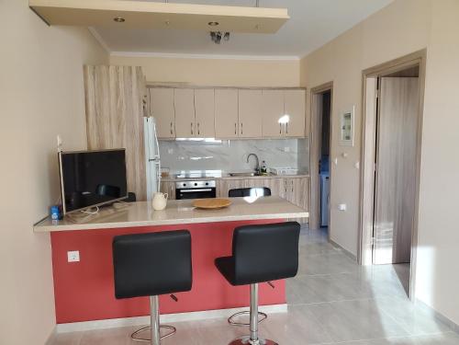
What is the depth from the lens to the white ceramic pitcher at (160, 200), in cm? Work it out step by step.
Edge pixels: (159, 192), (159, 210)
True span across the view: about 14.7 cm
Apparent span = 210 - 192 = 18 px
Focal length: about 340 px
Depth = focal length * true span / apparent span = 340 * 14.7 / 18 = 277.7 cm
